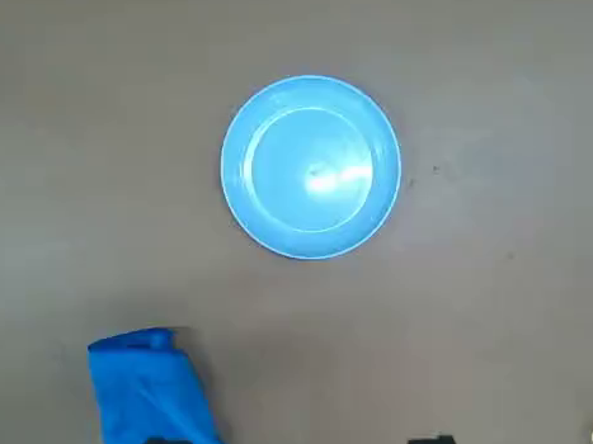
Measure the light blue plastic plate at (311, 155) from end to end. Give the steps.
Physical span ~ 19.7 cm
Opposite edges: (311, 76), (311, 258)
Span in the image = 258 - 76 = 182 px
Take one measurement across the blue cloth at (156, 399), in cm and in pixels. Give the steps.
Physical span ~ 11.7 cm
Opposite edges: (101, 411), (202, 391)
Span in the image = sqrt((202 - 101)**2 + (411 - 391)**2) = 103 px
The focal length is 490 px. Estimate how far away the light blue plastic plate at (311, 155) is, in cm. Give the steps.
Distance from the camera = focal length * physical span / span in the image = 490 * 19.7 / 182 = 53.0 cm
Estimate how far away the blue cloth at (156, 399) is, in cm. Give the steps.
Distance from the camera = focal length * physical span / span in the image = 490 * 11.7 / 103 = 55.7 cm
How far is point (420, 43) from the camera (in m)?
0.543
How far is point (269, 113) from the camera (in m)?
0.543
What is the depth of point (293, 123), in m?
0.548
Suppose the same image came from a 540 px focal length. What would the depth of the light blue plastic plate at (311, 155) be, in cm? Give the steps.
Distance from the camera = focal length * physical span / span in the image = 540 * 19.7 / 182 = 58.5 cm
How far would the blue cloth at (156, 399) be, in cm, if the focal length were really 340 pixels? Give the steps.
Distance from the camera = focal length * physical span / span in the image = 340 * 11.7 / 103 = 38.6 cm
